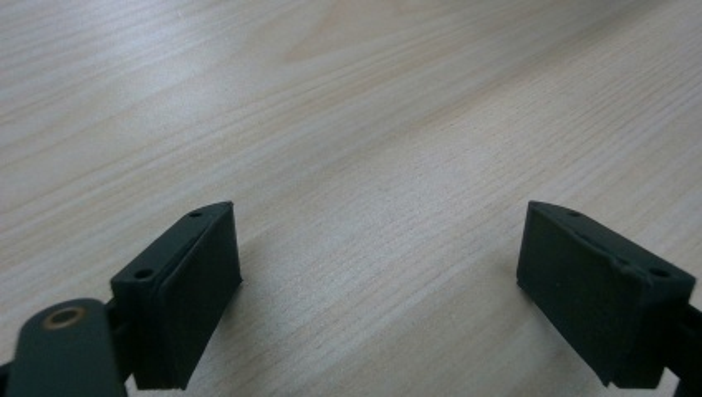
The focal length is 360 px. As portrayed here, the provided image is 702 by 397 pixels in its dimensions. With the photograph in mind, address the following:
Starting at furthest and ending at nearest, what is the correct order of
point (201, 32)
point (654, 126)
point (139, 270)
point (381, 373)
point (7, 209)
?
point (201, 32)
point (654, 126)
point (7, 209)
point (381, 373)
point (139, 270)

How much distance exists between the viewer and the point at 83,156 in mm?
127

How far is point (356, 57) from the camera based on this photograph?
0.15 m

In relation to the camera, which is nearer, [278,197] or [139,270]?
[139,270]

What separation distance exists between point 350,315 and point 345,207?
3.5cm

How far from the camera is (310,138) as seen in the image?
0.13m

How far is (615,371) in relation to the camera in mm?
65

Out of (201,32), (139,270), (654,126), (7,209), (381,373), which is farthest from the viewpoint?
(201,32)

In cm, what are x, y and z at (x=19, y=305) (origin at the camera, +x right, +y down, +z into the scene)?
(-9.5, 3.1, 10.2)

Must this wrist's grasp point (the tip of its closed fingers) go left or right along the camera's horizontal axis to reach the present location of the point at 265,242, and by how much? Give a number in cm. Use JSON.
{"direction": "left", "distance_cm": 3.6}

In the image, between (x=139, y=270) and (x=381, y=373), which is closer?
(x=139, y=270)

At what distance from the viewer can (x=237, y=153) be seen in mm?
129

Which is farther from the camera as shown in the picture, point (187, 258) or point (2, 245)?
point (2, 245)

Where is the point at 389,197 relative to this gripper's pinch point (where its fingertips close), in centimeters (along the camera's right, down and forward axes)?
(0.3, -0.8, 0.8)

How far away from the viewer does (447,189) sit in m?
0.12

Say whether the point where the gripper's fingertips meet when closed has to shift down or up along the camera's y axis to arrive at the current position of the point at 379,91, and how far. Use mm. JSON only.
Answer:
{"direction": "up", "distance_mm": 51}

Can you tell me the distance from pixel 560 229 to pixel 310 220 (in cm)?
7.1

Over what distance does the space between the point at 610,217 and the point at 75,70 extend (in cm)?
21.2

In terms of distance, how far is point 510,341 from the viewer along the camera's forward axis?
0.10m

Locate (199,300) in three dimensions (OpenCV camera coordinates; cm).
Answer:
(-3.0, 2.0, 7.2)

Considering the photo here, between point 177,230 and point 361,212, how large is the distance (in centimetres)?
5.9

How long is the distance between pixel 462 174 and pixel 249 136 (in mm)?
79

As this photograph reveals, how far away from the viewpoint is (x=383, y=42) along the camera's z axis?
0.521ft

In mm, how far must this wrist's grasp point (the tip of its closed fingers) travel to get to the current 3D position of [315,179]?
28

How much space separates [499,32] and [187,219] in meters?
0.16

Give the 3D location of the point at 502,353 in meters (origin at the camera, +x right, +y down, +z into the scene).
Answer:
(0.042, 0.043, 0.099)

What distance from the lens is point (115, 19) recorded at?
0.16 metres
